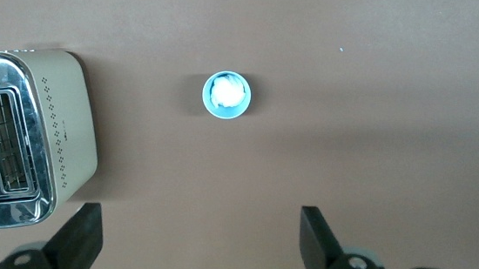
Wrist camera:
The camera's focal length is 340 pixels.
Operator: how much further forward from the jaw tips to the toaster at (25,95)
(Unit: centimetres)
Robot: 29.1 centimetres
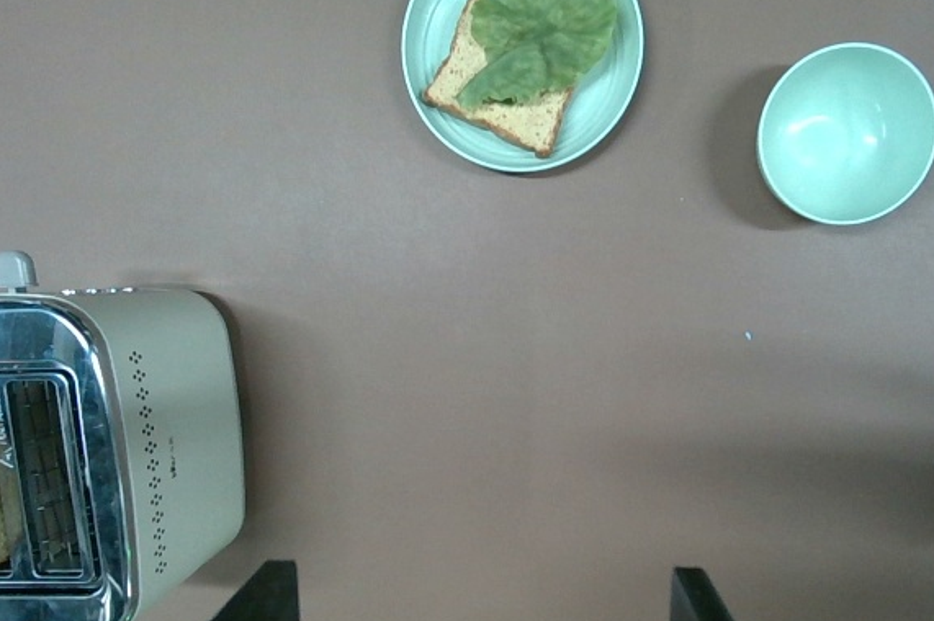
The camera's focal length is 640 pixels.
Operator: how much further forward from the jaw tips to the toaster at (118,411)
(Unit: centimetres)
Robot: 26.5 centimetres
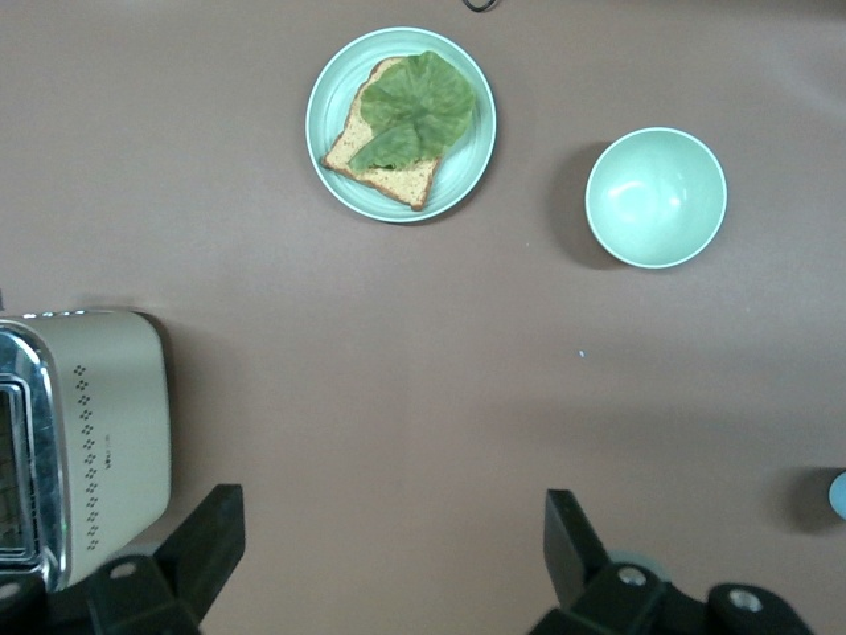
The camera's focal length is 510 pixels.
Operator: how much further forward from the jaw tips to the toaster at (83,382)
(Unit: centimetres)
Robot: 28.2 centimetres
